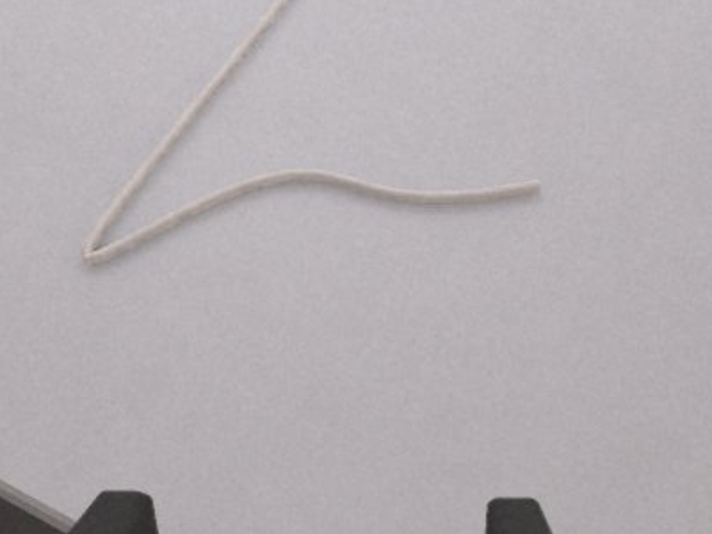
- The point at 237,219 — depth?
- Maybe 32.7 cm.
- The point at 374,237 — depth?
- Maybe 32.2 cm.
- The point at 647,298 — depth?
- Maybe 30.6 cm.
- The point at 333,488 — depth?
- Maybe 26.7 cm.
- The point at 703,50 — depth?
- Maybe 37.8 cm.
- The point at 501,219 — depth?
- Maybe 32.6 cm.
